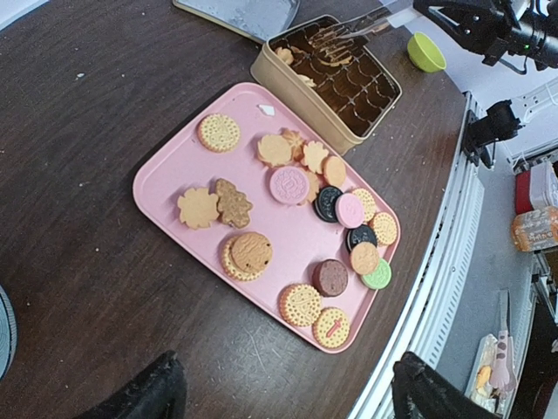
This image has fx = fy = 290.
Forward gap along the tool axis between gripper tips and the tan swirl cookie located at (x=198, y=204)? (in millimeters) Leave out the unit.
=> 199
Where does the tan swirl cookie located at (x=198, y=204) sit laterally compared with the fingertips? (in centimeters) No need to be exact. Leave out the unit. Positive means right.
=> -9
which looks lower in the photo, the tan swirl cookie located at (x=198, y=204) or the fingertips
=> the fingertips
